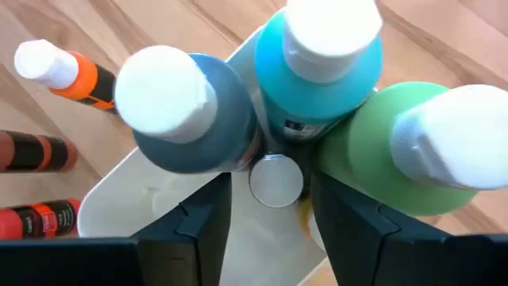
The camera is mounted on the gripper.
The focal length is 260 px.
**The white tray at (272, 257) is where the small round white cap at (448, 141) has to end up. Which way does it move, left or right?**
Left.

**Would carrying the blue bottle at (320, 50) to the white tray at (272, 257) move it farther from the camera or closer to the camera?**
Farther.

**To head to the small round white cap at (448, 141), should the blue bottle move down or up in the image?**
Down.

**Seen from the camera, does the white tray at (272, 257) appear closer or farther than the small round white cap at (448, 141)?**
Farther.

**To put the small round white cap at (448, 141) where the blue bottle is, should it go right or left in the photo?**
Left.

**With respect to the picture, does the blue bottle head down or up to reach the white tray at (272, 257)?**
Down.

